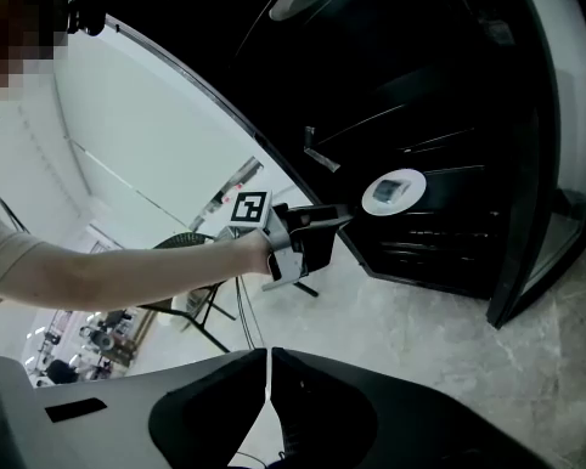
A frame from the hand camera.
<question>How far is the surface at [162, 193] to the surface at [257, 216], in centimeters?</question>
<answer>184.0 centimeters or so.</answer>
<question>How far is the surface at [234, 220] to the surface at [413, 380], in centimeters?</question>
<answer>53.9 centimeters or so.</answer>
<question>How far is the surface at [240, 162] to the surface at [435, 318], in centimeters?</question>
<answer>117.8 centimeters or so.</answer>
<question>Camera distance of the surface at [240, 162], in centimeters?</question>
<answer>Looks like 108.2 centimeters.</answer>
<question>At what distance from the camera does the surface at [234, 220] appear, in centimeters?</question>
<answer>It's roughly 26.2 centimeters from the lens.</answer>
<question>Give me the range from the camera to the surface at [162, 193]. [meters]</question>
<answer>That's 1.561 meters.</answer>
